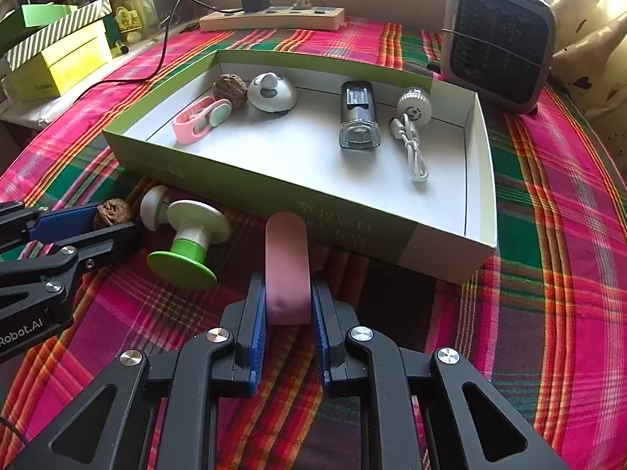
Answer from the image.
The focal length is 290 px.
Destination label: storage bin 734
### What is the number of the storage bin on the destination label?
The storage bin number is 734.

### How far does the thing at pixel (287, 267) extend at its longest? Reply in plain English.
From one end to the other, the thing at pixel (287, 267) is roughly 1.9 inches.

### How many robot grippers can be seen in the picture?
Two grippers

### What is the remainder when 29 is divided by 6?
The remainder is 5.

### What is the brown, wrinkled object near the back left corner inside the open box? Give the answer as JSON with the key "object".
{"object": "walnut"}

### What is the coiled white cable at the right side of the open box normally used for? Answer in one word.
Charging

